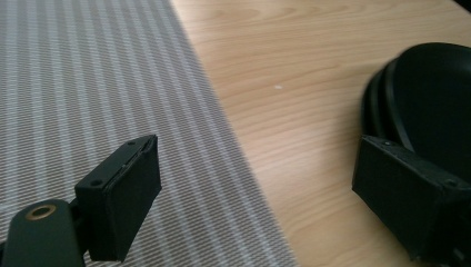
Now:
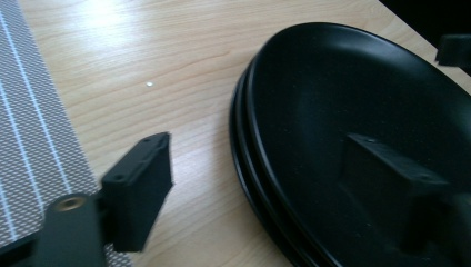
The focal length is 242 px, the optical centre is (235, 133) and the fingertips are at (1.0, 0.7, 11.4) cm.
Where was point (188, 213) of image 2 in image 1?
[319, 199]
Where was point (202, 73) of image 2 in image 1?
[319, 82]
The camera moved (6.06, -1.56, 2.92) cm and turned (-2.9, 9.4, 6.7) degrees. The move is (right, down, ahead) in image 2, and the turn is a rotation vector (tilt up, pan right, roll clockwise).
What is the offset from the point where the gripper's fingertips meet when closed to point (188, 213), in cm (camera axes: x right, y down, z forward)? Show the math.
Match in image 1: (319, 199)
Lens distortion: small
Without the rotation = (319, 199) rotated by (2.9, -9.4, -6.7) degrees = (282, 176)
Shift in x = 282 - 188 = 94 px
Pixels from centre = 282 - 235 = 47 px
Depth = (focal length * move right - pixels from centre * move ahead) / shift = (242 * 6.06 - 47 * 2.92) / 94 = (1466.52 - 137.24) / 94 = 1329.28 / 94 = 14.1 cm
Right of the camera = (x - centre x) * depth / focal length = (188 - 235) * 14.1 / 242 = -2.7 cm
Down from the camera = (y - centre y) * depth / focal length = (213 - 133) * 14.1 / 242 = 4.7 cm
From the fingertips = (right, down, depth) - fingertips = (-2.7, 4.7, 14.1) - (1.0, 0.7, 11.4) = (-3.7, 4.0, 2.7) cm
Would the fingertips close on that exact spot? no
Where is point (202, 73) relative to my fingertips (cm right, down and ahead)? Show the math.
Match in image 1: (319, 82)
Lens distortion: small
Without the rotation = (319, 82) rotated by (2.9, -9.4, -6.7) degrees = (270, 64)
Shift in x = 270 - 202 = 68 px
Pixels from centre = 270 - 235 = 35 px
Depth = (focal length * move right - pixels from centre * move ahead) / shift = (242 * 6.06 - 35 * 2.92) / 68 = (1466.52 - 102.2) / 68 = 1364.32 / 68 = 20.1 cm
Right of the camera = (x - centre x) * depth / focal length = (202 - 235) * 20.1 / 242 = -2.7 cm
Down from the camera = (y - centre y) * depth / focal length = (73 - 133) * 20.1 / 242 = -5.0 cm
From the fingertips = (right, down, depth) - fingertips = (-2.7, -5.0, 20.1) - (1.0, 0.7, 11.4) = (-3.7, -5.7, 8.7) cm
Would the fingertips close on that exact spot? no
